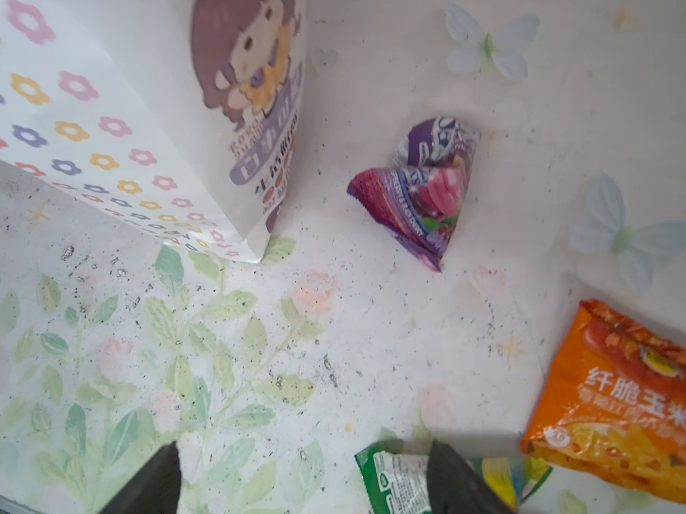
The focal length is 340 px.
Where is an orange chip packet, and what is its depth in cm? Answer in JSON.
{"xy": [625, 414], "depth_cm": 27.3}
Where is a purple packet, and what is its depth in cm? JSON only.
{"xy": [411, 195], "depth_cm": 29.0}
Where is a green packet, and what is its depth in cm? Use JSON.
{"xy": [395, 474], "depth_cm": 29.3}
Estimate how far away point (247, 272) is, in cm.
36.2
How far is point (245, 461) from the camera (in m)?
0.333
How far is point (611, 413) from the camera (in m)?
0.278
